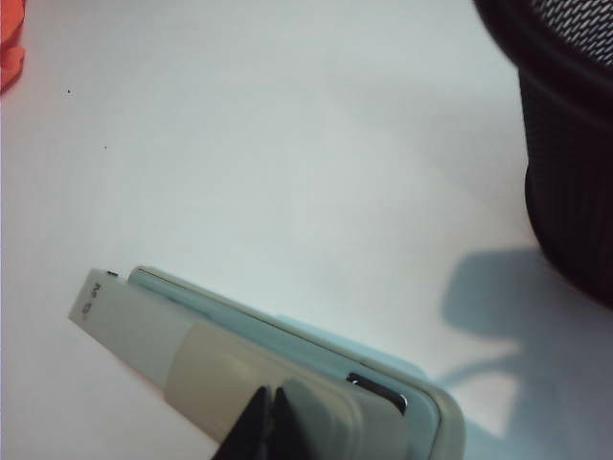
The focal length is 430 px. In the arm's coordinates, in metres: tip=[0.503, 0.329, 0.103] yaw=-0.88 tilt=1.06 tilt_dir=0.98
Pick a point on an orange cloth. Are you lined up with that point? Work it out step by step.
Orange cloth: pixel (13, 57)
Spot straight below the gripper: (289, 400)
Offset right in the image ≈ -0.324 m
Offset up in the image ≈ 0.294 m
Image right, in the arm's axes = (cos(yaw), sin(yaw)) = (cos(-0.88), sin(-0.88)) = (0.637, -0.771)
Image up, in the arm's axes = (-sin(yaw), cos(yaw)) = (0.771, 0.637)
Move = offset right × image right + offset up × image up = -0.324 × (0.637, -0.771) + 0.294 × (0.771, 0.637) = (0.020, 0.437) m
Goal = tip + move = (0.503, 0.329) + (0.020, 0.437) = (0.523, 0.766) m
Length of the move = √(0.020² + 0.437²) = 0.437 m
Lined up (within 0.02 m)? 0.437 ≥ 0.02, so no
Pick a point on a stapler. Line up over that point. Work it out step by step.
Stapler: pixel (209, 339)
Spot straight below the gripper: (289, 400)
Offset right in the image ≈ -0.029 m
Offset up in the image ≈ 0.017 m
Image right, in the arm's axes = (cos(yaw), sin(yaw)) = (cos(-0.88), sin(-0.88)) = (0.637, -0.771)
Image up, in the arm's axes = (-sin(yaw), cos(yaw)) = (0.771, 0.637)
Move = offset right × image right + offset up × image up = -0.029 × (0.637, -0.771) + 0.017 × (0.771, 0.637) = (-0.005, 0.033) m
Goal = tip + move = (0.503, 0.329) + (-0.005, 0.033) = (0.498, 0.362) m
Length of the move = √((-0.005)² + 0.033²) = 0.033 m
Lined up before moving (within 0.02 m)? 0.033 ≥ 0.02, so no
